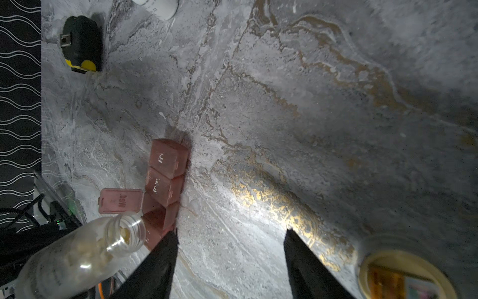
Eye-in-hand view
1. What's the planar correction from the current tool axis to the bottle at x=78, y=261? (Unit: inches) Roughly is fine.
5 in to the left / 2 in down.
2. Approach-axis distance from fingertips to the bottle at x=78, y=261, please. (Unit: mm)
21 mm.
